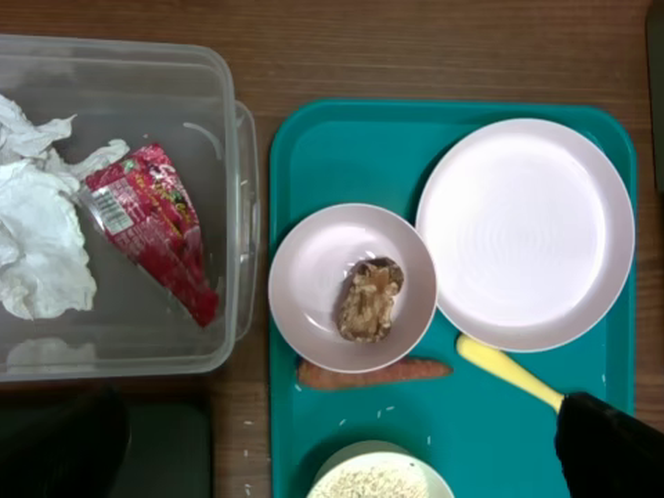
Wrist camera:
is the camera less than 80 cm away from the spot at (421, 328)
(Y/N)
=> Y
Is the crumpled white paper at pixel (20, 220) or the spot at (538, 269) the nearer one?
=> crumpled white paper at pixel (20, 220)
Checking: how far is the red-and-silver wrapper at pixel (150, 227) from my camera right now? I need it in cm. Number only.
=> 33.1
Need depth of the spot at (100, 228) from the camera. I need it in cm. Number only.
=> 32.2
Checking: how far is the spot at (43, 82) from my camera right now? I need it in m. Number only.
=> 0.309
